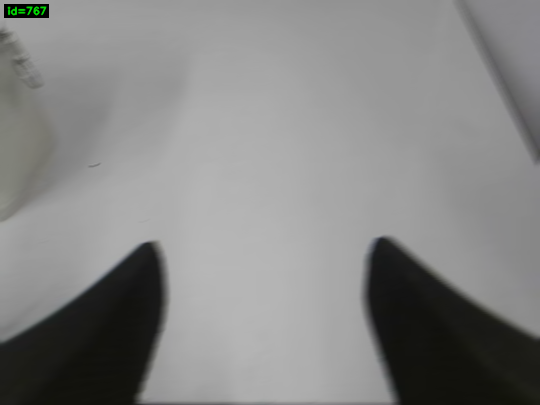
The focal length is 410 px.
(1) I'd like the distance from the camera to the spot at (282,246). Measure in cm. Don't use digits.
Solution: Thirty-six centimetres.
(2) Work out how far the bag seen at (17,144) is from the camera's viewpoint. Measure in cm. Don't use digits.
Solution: Thirty-six centimetres.
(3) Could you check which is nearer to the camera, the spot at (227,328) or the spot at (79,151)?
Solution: The spot at (227,328).
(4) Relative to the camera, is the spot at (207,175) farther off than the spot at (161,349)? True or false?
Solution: True.
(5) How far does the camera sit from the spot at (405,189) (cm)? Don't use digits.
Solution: Forty centimetres.
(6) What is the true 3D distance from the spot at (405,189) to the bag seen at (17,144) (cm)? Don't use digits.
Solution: Thirty-five centimetres.
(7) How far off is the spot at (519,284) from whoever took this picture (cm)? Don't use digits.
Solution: Thirty-four centimetres.
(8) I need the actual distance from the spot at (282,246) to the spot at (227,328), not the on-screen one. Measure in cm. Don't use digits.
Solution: Eight centimetres.
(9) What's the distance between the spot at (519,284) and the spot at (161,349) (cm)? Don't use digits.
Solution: Twenty-nine centimetres.
